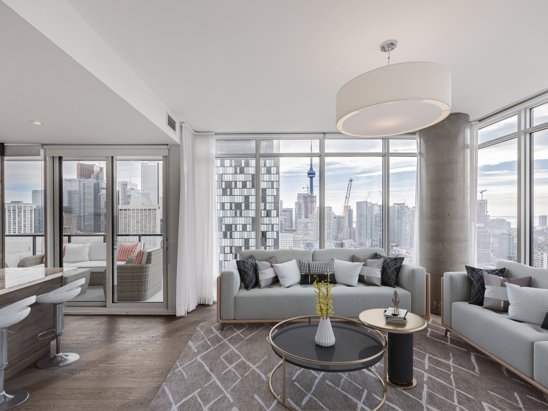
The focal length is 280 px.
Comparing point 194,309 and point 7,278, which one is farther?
point 194,309

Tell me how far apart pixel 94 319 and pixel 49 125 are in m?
2.56

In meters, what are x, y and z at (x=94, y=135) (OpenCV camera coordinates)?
(-2.28, -0.89, 3.49)

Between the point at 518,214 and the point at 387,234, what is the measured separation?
1668 millimetres

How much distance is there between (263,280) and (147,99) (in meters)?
2.54

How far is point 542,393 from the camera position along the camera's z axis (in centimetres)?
224

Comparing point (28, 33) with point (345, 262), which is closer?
point (28, 33)

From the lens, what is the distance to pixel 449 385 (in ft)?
7.59

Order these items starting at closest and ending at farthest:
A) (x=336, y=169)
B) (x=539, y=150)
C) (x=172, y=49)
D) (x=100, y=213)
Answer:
(x=172, y=49) → (x=539, y=150) → (x=100, y=213) → (x=336, y=169)

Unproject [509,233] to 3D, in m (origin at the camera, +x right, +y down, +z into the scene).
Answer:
(3.03, 0.36, 3.70)

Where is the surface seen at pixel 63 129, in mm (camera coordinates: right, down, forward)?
(-2488, -891, 3231)

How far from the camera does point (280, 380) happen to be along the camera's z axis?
2.38m

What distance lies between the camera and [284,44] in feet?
7.16

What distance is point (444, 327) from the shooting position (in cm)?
328

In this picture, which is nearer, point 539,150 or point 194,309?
point 539,150

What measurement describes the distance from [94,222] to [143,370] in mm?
2421

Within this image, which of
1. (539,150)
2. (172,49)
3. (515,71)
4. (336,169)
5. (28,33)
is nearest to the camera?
(28,33)

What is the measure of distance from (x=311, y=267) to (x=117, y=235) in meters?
2.86

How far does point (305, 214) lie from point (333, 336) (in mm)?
2581

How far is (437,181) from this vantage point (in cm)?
398

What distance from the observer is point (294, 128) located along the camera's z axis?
4.40m

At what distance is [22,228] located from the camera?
3854 mm

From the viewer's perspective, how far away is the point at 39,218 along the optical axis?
3.94 metres
